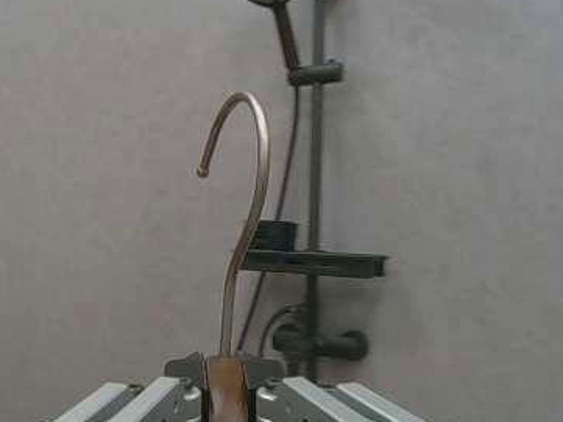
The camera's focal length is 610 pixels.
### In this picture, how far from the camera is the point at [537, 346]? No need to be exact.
111cm.

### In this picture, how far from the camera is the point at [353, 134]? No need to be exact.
124cm.

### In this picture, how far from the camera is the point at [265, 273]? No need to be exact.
129cm.

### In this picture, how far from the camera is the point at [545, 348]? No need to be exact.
110cm.

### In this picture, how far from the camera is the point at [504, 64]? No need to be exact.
114cm.

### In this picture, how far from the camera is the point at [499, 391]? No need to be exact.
113cm.

